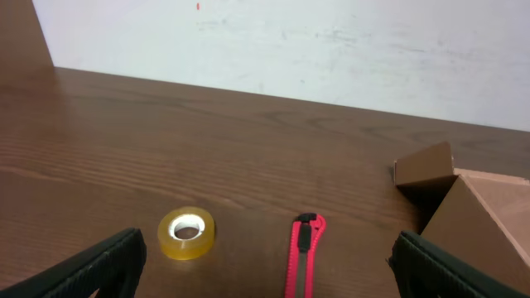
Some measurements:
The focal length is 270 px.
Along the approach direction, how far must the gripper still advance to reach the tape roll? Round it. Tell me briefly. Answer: The approach-axis offset between the TCP and the tape roll is 12 centimeters.
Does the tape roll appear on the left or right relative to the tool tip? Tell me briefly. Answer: In the photo, the tape roll is found to the left of the gripper.
